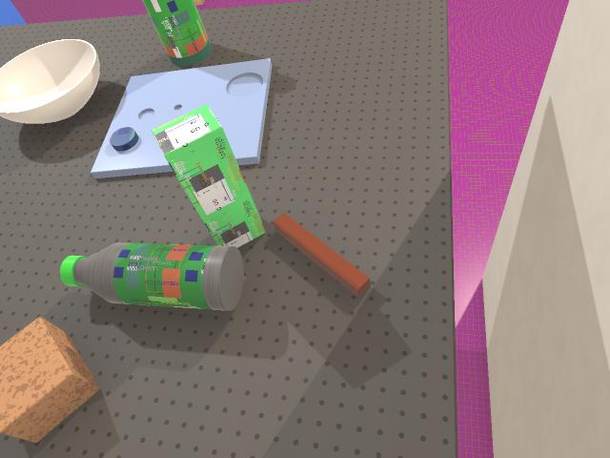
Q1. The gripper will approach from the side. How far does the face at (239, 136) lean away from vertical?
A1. 90 deg

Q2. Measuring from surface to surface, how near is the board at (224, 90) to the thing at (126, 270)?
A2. 12.9 cm

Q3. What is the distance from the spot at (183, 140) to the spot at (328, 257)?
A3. 16.5 cm

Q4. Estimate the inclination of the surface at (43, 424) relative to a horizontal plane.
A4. 90 deg

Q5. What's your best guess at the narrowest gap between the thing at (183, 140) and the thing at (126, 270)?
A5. 1.2 cm

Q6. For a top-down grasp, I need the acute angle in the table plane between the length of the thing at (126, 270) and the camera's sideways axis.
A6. 8 deg

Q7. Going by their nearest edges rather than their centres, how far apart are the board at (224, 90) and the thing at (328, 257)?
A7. 9.6 cm

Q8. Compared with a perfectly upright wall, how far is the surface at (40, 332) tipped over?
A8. 89 deg

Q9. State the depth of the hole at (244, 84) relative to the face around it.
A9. 0.4 cm

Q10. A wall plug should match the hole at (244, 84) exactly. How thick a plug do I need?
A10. 5.2 cm

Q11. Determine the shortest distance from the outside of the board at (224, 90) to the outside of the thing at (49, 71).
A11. 3.7 cm

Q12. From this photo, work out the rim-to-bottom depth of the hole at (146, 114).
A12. 0.4 cm

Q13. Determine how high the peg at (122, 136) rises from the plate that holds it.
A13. 0.9 cm

